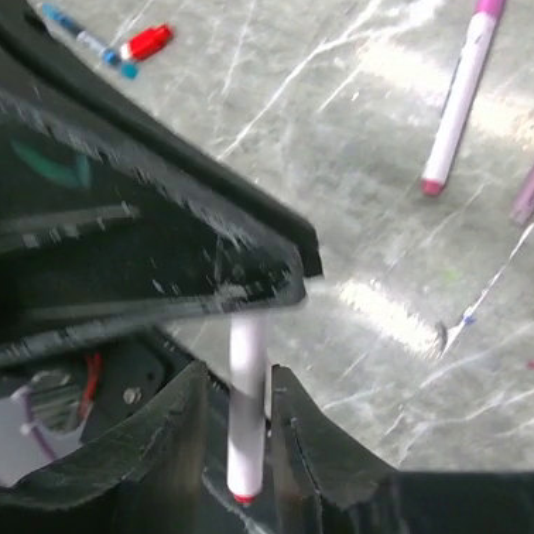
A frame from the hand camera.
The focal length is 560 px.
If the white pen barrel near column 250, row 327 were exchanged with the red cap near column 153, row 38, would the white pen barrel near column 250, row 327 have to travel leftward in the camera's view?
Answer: yes
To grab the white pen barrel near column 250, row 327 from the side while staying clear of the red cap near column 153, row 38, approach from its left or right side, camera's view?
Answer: right
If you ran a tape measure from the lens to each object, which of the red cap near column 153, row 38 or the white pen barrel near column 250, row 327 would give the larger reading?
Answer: the red cap
